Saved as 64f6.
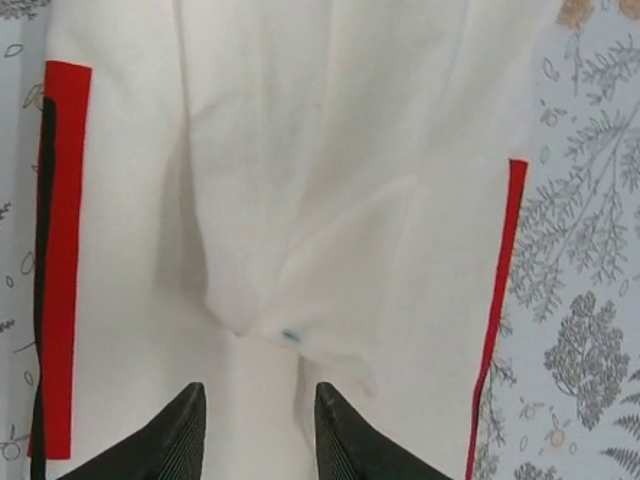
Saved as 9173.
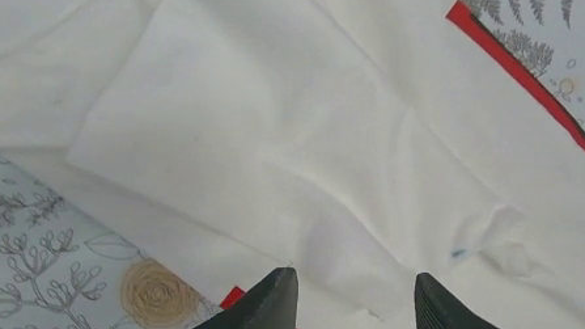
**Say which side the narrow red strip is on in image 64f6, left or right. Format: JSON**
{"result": "left"}

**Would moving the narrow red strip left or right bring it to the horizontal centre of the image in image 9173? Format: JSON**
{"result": "left"}

